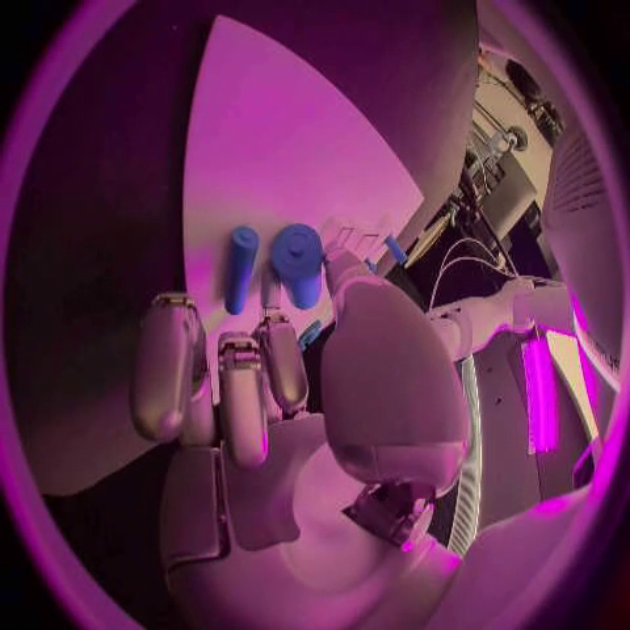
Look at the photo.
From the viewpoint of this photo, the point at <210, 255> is 8.5 centimeters away.
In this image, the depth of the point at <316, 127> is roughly 7.2 centimeters.
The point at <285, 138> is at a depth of 6.7 centimeters.
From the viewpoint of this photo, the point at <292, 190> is 9.4 centimeters away.
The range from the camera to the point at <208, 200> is 6.4 centimeters.
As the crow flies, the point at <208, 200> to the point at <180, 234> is 1.9 centimeters.
